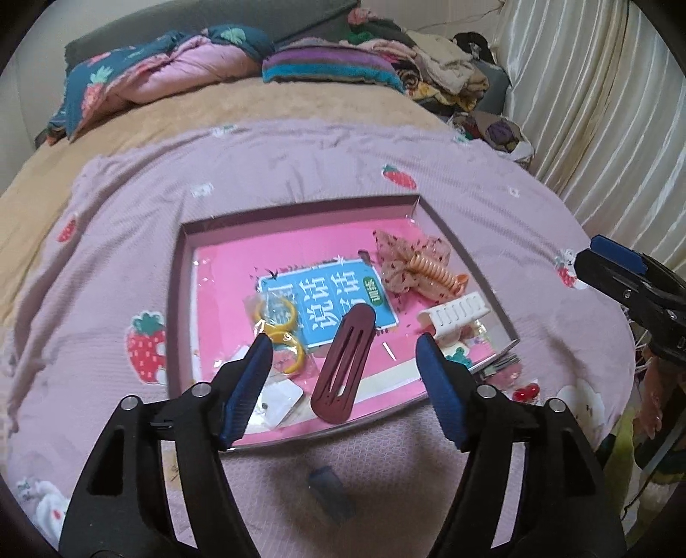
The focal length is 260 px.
- Any idea how wide the dark red hair clip located at [344, 362] is in millimetres?
- 34 mm
- Range to the white comb clip located at [455, 316] in millimetres?
- 217 mm
- Where along the depth axis is the spotted bow located at [407, 262], counting from the camera in millimetres?
- 256 mm
- Range to the tray located at [299, 214] in millimetres?
- 297 mm
